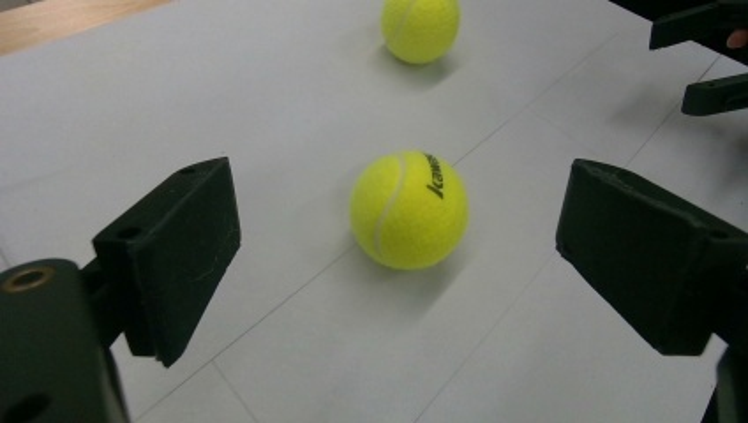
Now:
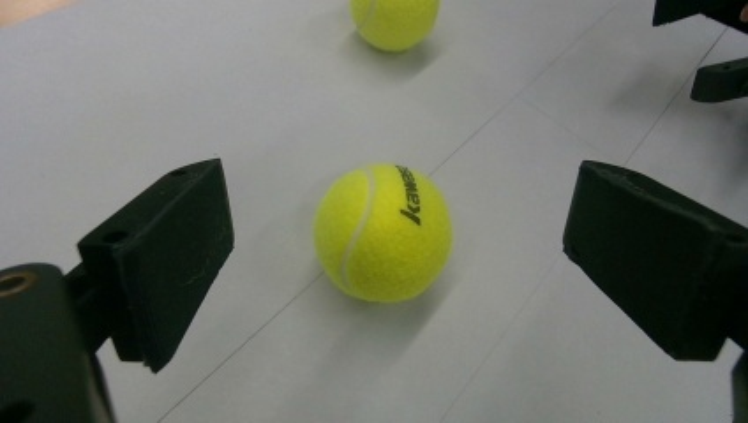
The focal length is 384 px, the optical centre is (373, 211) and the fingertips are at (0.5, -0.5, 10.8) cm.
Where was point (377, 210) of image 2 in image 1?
[407, 184]
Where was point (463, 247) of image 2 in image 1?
[475, 232]
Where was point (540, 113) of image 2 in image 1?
[547, 123]
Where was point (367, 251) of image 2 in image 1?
[398, 217]
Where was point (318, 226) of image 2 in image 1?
[354, 200]
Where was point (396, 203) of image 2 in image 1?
[423, 179]
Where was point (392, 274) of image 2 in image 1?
[418, 238]
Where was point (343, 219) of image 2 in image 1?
[378, 191]
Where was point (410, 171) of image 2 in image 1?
[434, 157]
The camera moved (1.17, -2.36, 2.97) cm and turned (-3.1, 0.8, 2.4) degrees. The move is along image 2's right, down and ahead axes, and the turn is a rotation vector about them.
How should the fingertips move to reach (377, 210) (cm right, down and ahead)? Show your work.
In image 1: (407, 184)
Lens distortion: small
Corrected for the turn = (407, 184) rotated by (3.1, -0.8, -2.4) degrees = (400, 162)
Disparity in y = 162 − 210 = -48 px
Pixels from centre = 162 − 211 = -49 px
Depth = (focal length × move down − pixels from centre × move ahead) ÷ disparity = (384 × (-2.36) − (-49) × 2.97) ÷ (-48) = (-906.24 − (-145.53)) ÷ (-48) = -760.71 ÷ (-48) = 15.8 cm
Right of the camera = (x − centre x) × depth ÷ focal length = (377 − 373) × 15.8 ÷ 384 = 0.2 cm
Down from the camera = (y − centre y) × depth ÷ focal length = (210 − 211) × 15.8 ÷ 384 = 0.0 cm
Offset = (right, down, depth) − fingertips = (0.2, 0.0, 15.8) − (0.5, -0.5, 10.8) = (-0.3, 0.5, 5.0) cm
Between the fingers? no
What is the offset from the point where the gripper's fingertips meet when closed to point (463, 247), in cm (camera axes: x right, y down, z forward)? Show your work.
In image 1: (475, 232)
Lens distortion: small
Corrected for the turn = (475, 232) rotated by (3.1, -0.8, -2.4) degrees = (470, 207)
Disparity in y = 207 − 247 = -40 px
Pixels from centre = 207 − 211 = -4 px
Depth = (focal length × move down − pixels from centre × move ahead) ÷ disparity = (384 × (-2.36) − (-4) × 2.97) ÷ (-40) = (-906.24 − (-11.88)) ÷ (-40) = -894.36 ÷ (-40) = 22.4 cm
Right of the camera = (x − centre x) × depth ÷ focal length = (463 − 373) × 22.4 ÷ 384 = 5.2 cm
Down from the camera = (y − centre y) × depth ÷ focal length = (247 − 211) × 22.4 ÷ 384 = 2.1 cm
Offset = (right, down, depth) − fingertips = (5.2, 2.1, 22.4) − (0.5, -0.5, 10.8) = (4.7, 2.6, 11.6) cm
Between the fingers? no
